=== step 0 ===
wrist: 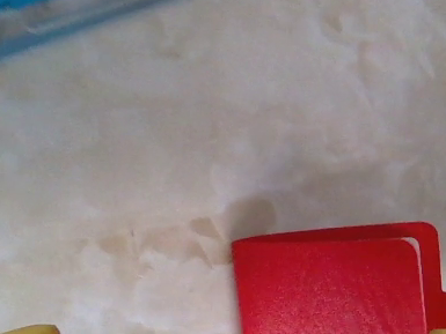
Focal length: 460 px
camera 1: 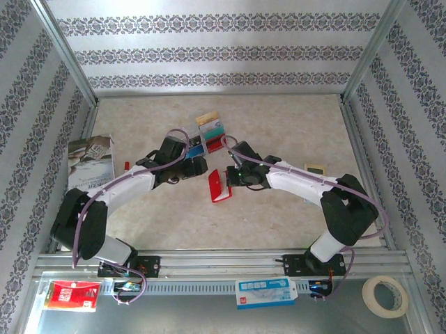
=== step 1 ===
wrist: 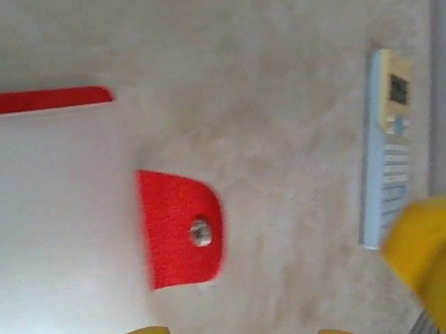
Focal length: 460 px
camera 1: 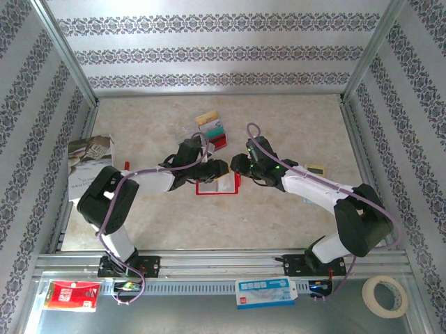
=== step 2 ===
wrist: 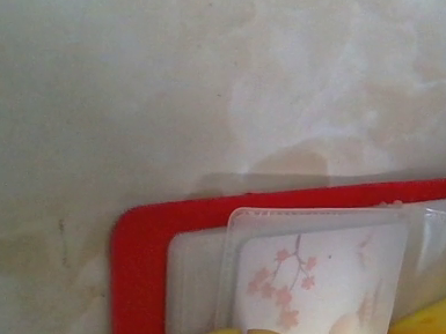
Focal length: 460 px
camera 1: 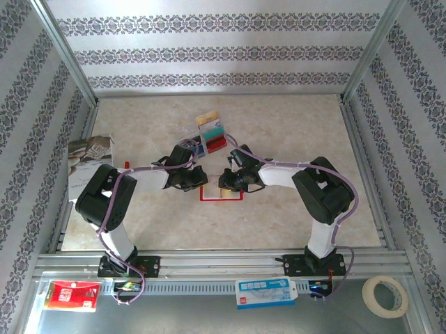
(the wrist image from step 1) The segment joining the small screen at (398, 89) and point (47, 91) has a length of 0.323 m.
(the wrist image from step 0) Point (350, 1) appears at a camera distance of 0.224 m.
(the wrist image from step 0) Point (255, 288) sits 0.177 m from the camera.
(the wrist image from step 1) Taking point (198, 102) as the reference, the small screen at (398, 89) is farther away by 0.187 m.
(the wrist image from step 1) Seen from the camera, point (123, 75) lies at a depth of 0.168 m.
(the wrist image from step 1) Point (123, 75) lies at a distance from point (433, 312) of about 0.129 m.
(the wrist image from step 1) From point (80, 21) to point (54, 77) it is 0.022 m.
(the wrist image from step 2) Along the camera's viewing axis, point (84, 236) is 0.079 m out.
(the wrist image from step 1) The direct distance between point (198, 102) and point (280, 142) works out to 0.074 m.
